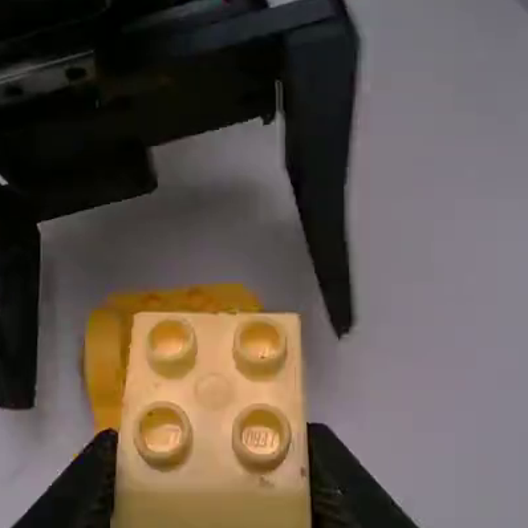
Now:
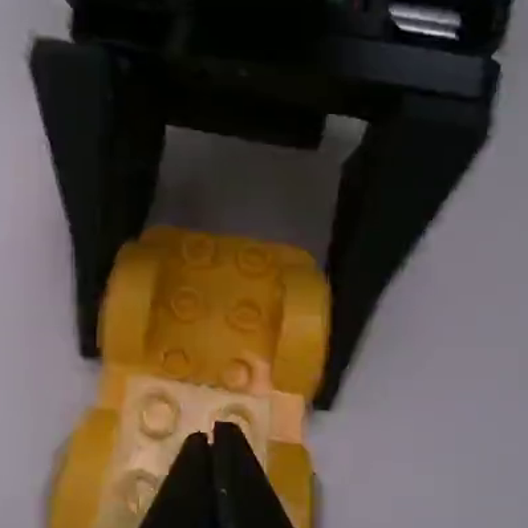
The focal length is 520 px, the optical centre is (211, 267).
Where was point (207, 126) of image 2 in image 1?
[83, 204]
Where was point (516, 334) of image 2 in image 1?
[382, 307]
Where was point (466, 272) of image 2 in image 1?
hidden
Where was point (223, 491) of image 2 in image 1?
on the gripper
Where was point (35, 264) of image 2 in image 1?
out of view
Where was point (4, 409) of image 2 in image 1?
out of view
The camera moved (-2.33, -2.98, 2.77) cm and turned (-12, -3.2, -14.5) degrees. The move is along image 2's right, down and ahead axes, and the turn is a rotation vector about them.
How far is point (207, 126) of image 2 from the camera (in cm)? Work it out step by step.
In image 1: (83, 204)
Lens distortion: small
Without the rotation = (83, 204) rotated by (12, 3.2, 14.5) degrees = (142, 63)
Parallax in x = 142 − 207 = -65 px
Pixels from centre = 142 − 211 = -69 px
Depth = (focal length × move right − pixels from centre × move ahead) / parallax = (520 × (-2.33) − (-69) × 2.77) / (-65) = (-1211.6 − (-191.13)) / (-65) = -1020.47 / (-65) = 15.7 cm
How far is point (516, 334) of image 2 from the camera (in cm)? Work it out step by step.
In image 1: (382, 307)
Lens distortion: small
Without the rotation = (382, 307) rotated by (12, 3.2, 14.5) degrees = (412, 245)
Parallax in x = 412 − 516 = -104 px
Pixels from centre = 412 − 211 = 201 px
Depth = (focal length × move right − pixels from centre × move ahead) / parallax = (520 × (-2.33) − 201 × 2.77) / (-104) = (-1211.6 − 556.77) / (-104) = -1768.37 / (-104) = 17.0 cm
